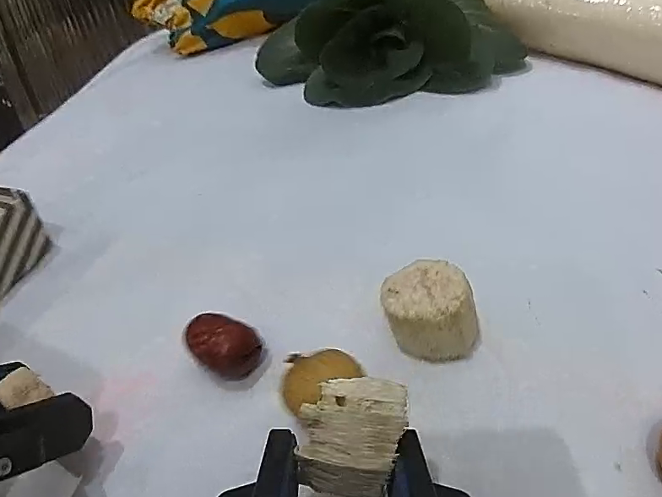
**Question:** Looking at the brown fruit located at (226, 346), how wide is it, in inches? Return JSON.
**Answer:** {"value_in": 0.7}

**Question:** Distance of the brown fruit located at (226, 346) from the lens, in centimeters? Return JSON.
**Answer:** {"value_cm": 16.4}

